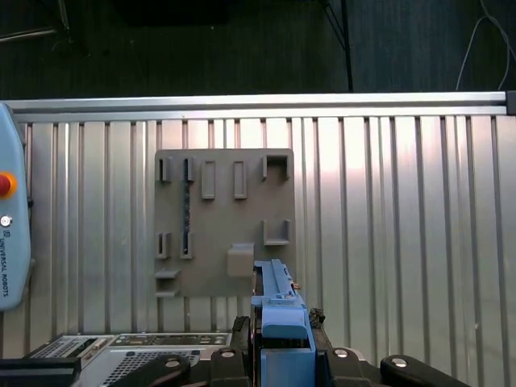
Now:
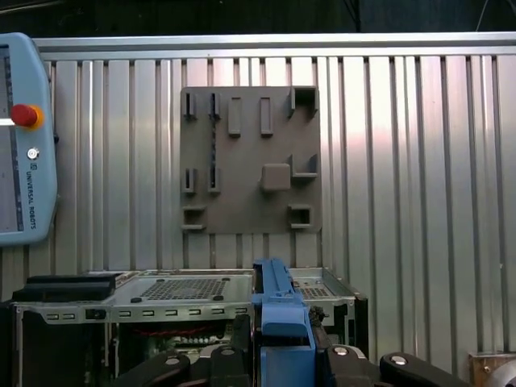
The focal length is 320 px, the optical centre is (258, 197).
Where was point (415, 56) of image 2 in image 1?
[390, 117]
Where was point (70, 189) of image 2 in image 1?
[45, 250]
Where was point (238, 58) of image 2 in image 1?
[212, 119]
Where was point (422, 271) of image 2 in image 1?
[397, 332]
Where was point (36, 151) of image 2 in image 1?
[9, 218]
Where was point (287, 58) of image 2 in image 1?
[262, 119]
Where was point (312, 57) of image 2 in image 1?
[287, 118]
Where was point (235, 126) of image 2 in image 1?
[209, 190]
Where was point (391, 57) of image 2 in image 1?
[366, 118]
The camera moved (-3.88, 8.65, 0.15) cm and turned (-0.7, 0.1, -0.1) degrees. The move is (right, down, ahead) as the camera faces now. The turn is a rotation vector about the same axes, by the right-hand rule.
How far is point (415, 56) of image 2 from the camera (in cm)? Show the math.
Match in image 1: (390, 117)
Lens distortion: small
Corrected for the turn = (390, 117) rotated by (0.7, -0.1, 0.1) degrees = (390, 113)
Shift in y = 113 - 56 = 57 px
Pixels from centre = 113 - 197 = -84 px
Depth = (focal length * move down - pixels from centre * move ahead) / shift = (320 * 8.65 - (-84) * 0.15) / 57 = (2768 - (-12.6)) / 57 = 2780.6 / 57 = 48.8 cm
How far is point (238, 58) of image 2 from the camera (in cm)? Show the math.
Match in image 1: (212, 119)
Lens distortion: small
Corrected for the turn = (212, 119) rotated by (0.7, -0.1, 0.1) degrees = (211, 115)
Shift in y = 115 - 58 = 57 px
Pixels from centre = 115 - 197 = -82 px
Depth = (focal length * move down - pixels from centre * move ahead) / shift = (320 * 8.65 - (-82) * 0.15) / 57 = (2768 - (-12.3)) / 57 = 2780.3 / 57 = 48.8 cm
